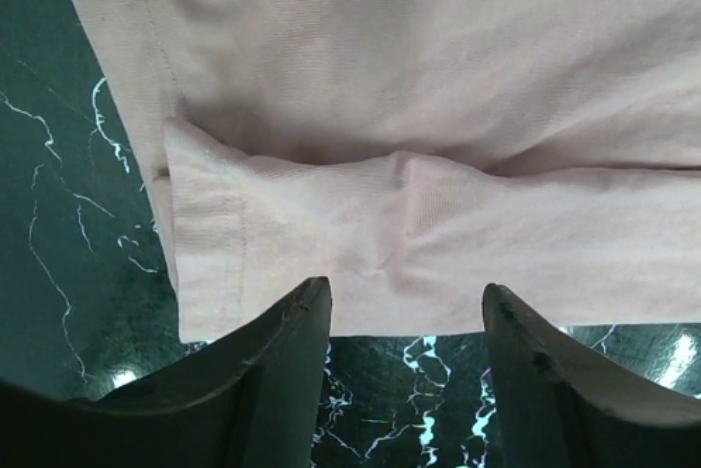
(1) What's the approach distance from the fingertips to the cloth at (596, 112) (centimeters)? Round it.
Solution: about 9 centimeters
